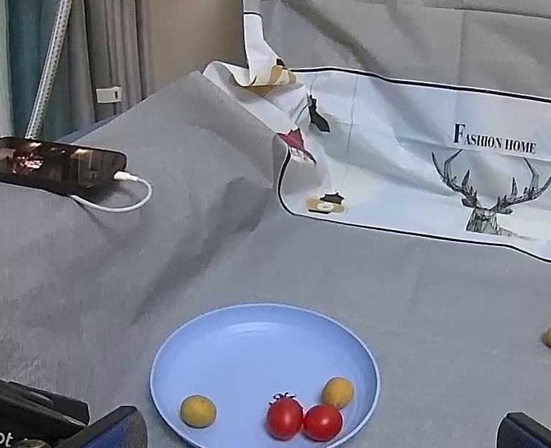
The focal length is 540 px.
pixel column 411, row 379 observed depth - 0.479 m
pixel column 267, row 347 observed depth - 0.503 m
pixel column 217, row 37 observed depth - 1.123 m
pixel column 482, row 371 observed depth - 0.481 m
pixel column 541, row 255 observed depth - 0.663 m
pixel column 56, row 315 observed depth - 0.417 m
range to pixel column 61, row 6 - 0.817 m
est. distance pixel column 541, row 255 to pixel column 56, row 315 - 0.591 m
